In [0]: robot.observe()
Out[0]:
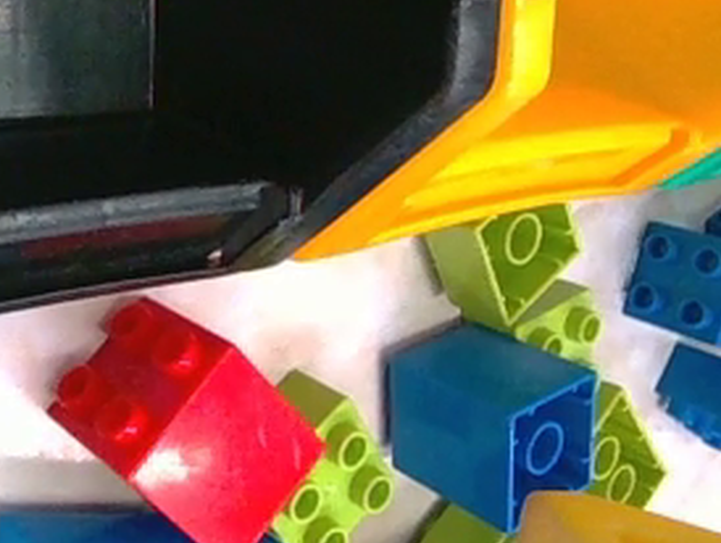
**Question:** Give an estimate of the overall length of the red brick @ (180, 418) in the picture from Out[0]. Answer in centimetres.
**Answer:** 4.9 cm

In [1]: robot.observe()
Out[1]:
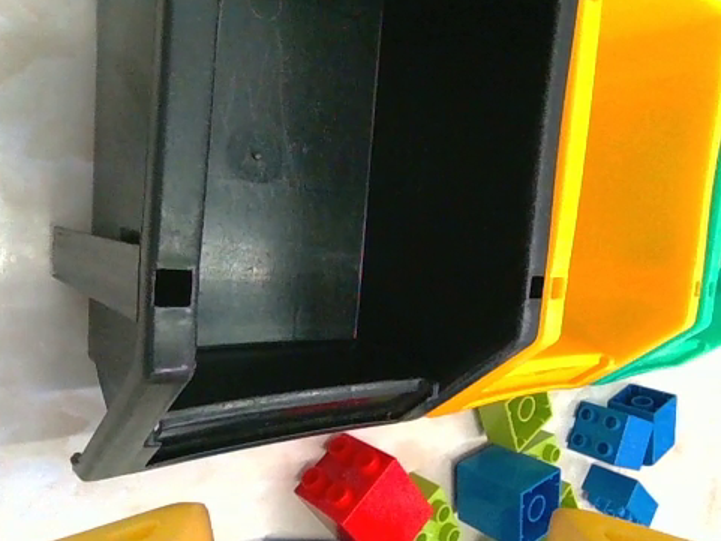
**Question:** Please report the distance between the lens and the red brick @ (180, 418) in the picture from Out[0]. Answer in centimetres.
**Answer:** 19.0 cm

